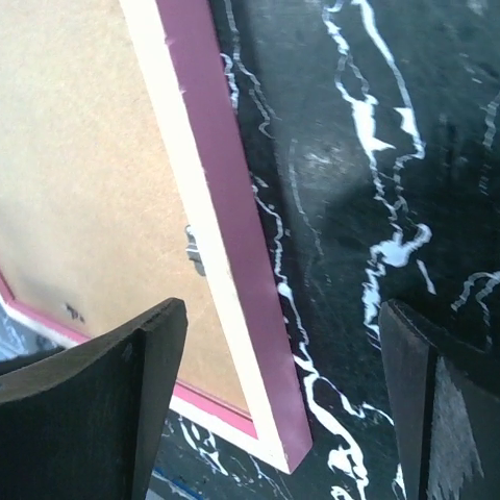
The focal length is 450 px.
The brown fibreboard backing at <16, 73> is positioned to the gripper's left.
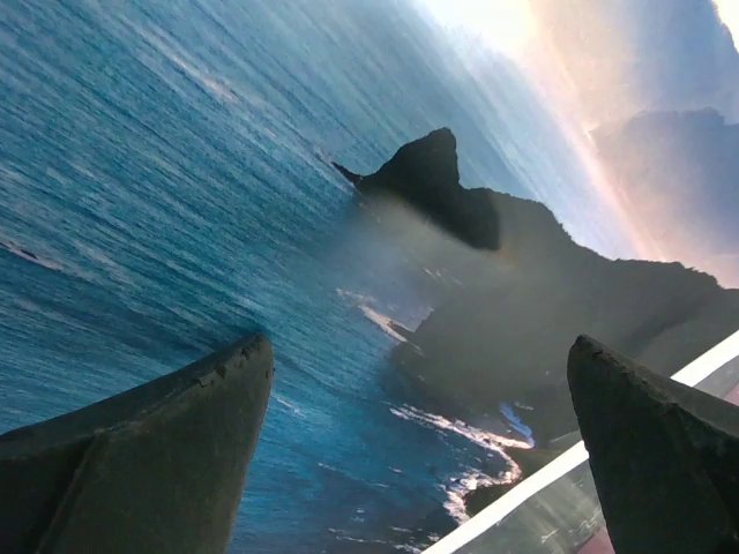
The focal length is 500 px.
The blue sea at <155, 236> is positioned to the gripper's left.
